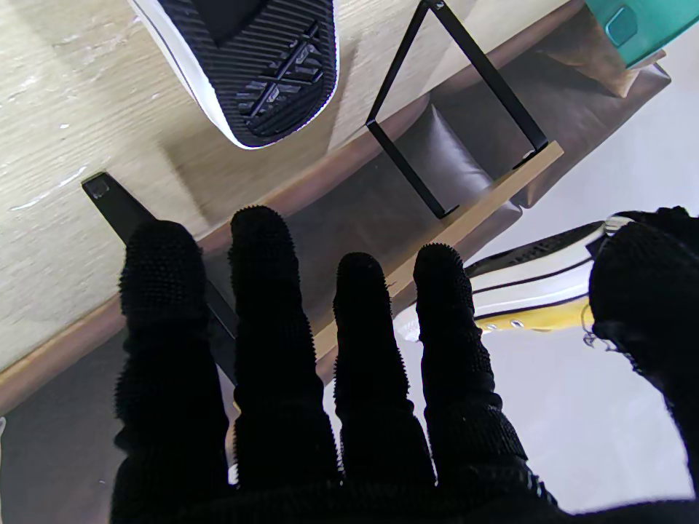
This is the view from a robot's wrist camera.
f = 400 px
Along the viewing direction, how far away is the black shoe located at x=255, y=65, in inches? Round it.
Approximately 6 inches
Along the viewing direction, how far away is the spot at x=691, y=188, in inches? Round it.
Approximately 24 inches
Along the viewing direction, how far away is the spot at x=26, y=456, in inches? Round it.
Approximately 16 inches
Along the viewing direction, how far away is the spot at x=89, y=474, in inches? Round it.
Approximately 16 inches
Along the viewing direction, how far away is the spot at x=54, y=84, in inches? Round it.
Approximately 6 inches
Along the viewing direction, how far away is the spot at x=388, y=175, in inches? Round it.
Approximately 21 inches
